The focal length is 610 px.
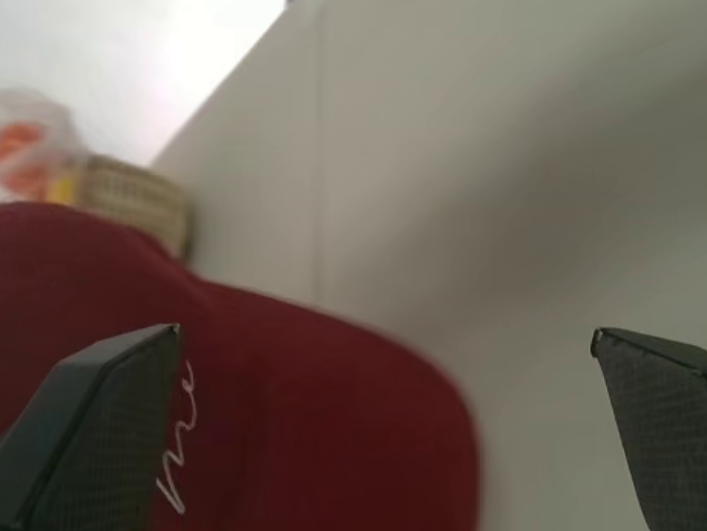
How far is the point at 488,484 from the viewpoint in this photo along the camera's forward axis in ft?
0.782

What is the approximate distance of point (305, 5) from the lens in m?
0.584

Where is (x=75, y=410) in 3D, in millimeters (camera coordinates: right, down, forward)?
(-31, 16, 65)

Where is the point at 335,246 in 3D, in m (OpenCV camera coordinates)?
(-0.012, -0.012, 0.400)

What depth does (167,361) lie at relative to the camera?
97 millimetres

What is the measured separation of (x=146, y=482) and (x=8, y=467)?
1.04 inches

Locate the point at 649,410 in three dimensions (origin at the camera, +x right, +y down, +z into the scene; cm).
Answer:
(4.3, 2.1, 8.7)

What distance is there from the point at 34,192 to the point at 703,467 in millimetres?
591

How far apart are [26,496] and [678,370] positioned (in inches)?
3.07

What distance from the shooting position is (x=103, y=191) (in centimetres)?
54.9

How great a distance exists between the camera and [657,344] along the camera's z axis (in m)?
0.090

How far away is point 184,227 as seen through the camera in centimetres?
59.3

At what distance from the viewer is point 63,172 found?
551 millimetres

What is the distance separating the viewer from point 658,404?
0.278 feet

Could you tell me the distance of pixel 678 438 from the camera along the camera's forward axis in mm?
79
